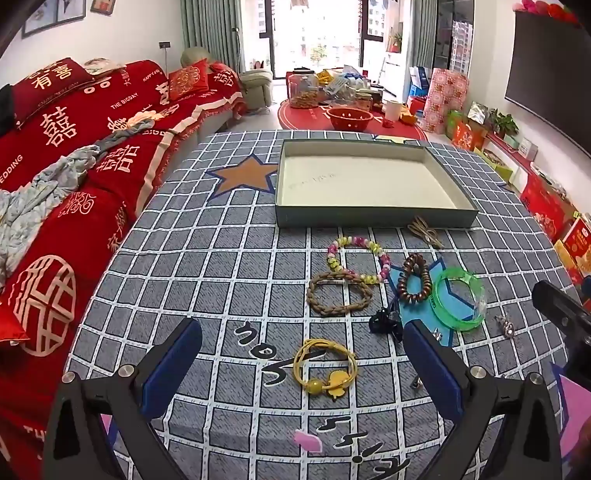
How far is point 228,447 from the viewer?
12.9 centimetres

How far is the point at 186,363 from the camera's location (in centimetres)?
8.1

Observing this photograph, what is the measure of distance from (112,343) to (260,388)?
0.176 metres

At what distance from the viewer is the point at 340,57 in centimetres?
355.4

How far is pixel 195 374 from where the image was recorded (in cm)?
17.4

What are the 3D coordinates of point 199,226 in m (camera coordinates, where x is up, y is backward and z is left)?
(0.020, -0.312, 0.133)

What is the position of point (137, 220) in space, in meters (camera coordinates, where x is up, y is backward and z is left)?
(0.035, -0.327, 0.255)

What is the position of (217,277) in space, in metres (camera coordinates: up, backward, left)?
(-0.040, -0.250, 0.085)

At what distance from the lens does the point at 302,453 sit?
5.01 inches

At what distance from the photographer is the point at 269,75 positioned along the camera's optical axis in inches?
84.08

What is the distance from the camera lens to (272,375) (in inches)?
6.94

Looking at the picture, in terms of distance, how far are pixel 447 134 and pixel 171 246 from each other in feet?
9.320

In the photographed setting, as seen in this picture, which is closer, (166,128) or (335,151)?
(335,151)

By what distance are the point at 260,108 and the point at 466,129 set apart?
87.49 inches

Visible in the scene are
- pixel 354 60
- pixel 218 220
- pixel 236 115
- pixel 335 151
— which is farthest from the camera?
pixel 354 60

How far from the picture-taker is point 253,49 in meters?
3.275

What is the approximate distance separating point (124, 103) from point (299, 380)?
195.9 centimetres

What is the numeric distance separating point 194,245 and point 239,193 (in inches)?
4.59

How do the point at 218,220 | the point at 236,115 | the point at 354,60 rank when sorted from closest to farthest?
the point at 218,220 → the point at 236,115 → the point at 354,60

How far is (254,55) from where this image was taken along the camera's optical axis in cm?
336.3

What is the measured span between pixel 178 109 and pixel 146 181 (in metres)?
0.779

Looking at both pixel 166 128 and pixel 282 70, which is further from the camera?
pixel 282 70

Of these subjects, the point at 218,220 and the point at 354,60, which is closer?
the point at 218,220
